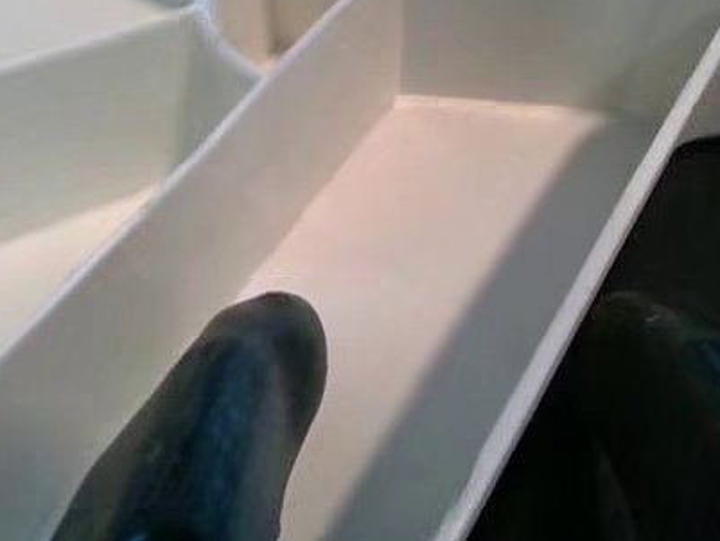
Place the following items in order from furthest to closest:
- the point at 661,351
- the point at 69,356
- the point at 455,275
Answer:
the point at 455,275, the point at 69,356, the point at 661,351

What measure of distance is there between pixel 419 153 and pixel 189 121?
0.045 meters

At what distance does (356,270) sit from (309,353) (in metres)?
0.042

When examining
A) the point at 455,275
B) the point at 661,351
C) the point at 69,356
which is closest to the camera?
the point at 661,351

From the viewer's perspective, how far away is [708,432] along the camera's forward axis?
6.5 cm

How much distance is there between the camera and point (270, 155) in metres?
0.124

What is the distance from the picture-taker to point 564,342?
81 millimetres

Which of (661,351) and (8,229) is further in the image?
(8,229)

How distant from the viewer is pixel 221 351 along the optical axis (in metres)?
0.075

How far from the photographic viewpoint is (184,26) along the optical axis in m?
0.133

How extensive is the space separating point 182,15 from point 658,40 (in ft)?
0.285

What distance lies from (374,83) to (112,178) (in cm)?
5.3

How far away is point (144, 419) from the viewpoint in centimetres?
6.8

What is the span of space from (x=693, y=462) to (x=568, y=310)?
21mm

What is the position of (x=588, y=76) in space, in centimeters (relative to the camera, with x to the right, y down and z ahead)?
(4.4, -3.8, 13.9)

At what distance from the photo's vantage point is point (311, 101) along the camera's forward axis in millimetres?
132

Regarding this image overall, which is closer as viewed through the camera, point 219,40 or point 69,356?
point 69,356

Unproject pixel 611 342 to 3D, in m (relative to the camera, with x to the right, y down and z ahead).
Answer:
(0.029, 0.008, 0.084)

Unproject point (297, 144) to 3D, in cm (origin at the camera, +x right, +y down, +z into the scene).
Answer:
(-1.1, -2.2, 13.0)

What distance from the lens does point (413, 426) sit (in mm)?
111

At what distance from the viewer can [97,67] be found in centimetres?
12.9

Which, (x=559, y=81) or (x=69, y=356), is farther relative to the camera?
(x=559, y=81)

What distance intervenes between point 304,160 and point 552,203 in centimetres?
4.6
